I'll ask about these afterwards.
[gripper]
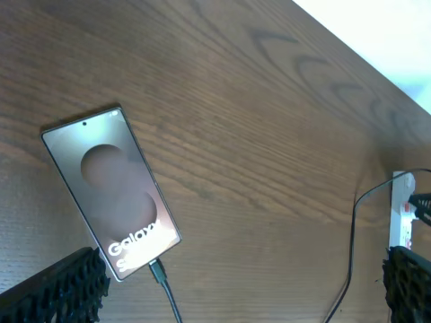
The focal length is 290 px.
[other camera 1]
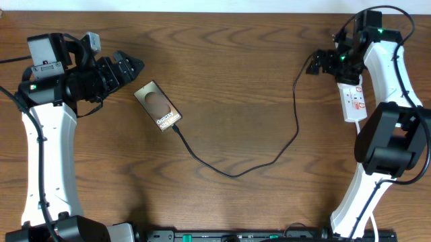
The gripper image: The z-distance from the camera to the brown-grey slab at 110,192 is 29.2 centimeters.
